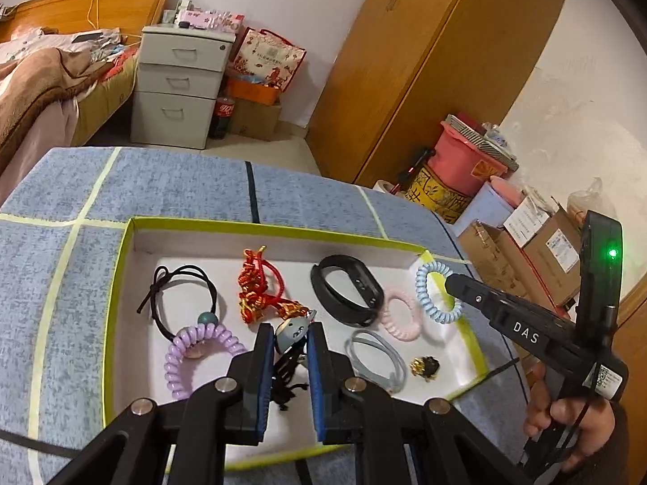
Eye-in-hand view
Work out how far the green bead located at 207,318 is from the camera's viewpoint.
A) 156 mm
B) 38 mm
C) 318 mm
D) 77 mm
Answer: A
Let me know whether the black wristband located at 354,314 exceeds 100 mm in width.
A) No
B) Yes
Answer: A
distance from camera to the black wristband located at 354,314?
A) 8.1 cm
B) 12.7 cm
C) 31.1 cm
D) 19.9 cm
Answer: D
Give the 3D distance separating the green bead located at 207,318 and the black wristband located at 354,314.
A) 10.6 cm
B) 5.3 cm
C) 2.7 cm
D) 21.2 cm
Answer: A
